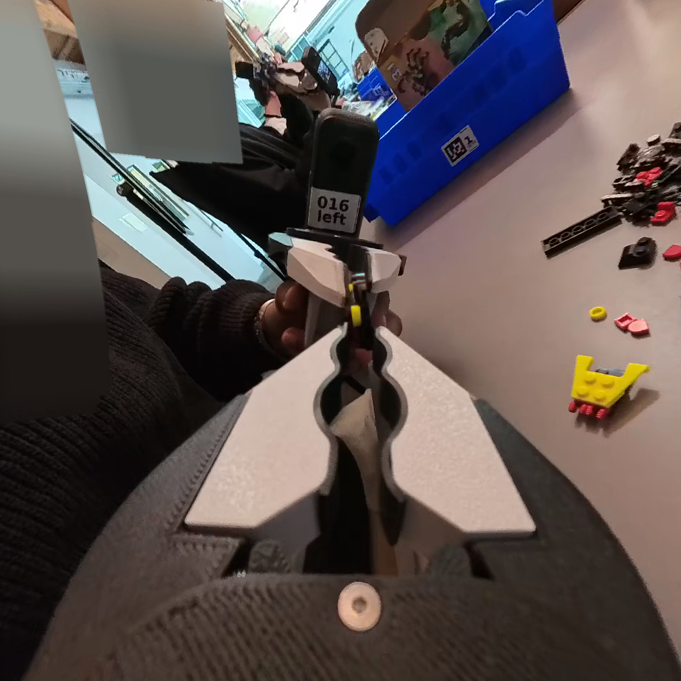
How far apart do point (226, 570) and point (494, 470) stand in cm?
5.4

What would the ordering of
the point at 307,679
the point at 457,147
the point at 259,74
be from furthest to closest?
1. the point at 259,74
2. the point at 457,147
3. the point at 307,679

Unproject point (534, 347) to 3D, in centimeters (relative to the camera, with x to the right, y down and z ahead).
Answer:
(12.2, 0.5, 21.6)

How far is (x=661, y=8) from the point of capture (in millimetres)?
390

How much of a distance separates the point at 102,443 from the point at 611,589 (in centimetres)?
24.3

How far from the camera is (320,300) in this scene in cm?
19.2

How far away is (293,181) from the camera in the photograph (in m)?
1.129

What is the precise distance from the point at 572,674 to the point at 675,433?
0.147 m

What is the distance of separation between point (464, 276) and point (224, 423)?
285mm

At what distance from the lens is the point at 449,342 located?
0.907 feet

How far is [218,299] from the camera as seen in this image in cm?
38.4

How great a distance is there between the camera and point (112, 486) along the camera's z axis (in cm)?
20.8

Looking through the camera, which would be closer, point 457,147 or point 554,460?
point 554,460

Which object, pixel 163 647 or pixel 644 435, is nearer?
pixel 163 647

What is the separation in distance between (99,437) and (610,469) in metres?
0.265

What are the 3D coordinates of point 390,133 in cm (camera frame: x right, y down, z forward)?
(6.5, -25.7, 45.8)

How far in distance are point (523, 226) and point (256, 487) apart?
0.322 metres

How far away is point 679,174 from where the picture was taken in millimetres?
218

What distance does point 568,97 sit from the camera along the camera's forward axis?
1.353 ft

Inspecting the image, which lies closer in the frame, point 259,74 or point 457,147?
point 457,147

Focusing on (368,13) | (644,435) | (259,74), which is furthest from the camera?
(259,74)

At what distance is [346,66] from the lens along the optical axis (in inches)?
185.90

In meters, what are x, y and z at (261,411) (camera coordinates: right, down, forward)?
(-0.020, 0.018, 0.090)
